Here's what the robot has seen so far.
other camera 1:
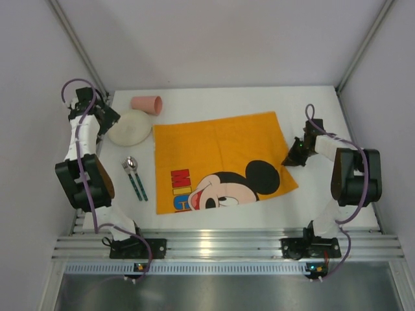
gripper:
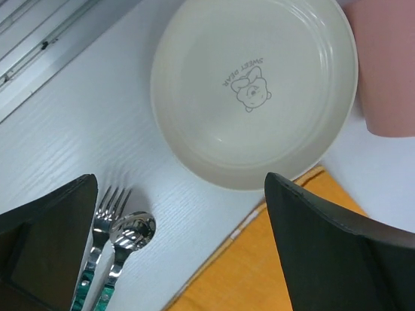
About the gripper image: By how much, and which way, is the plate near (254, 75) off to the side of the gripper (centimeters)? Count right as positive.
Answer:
7.2
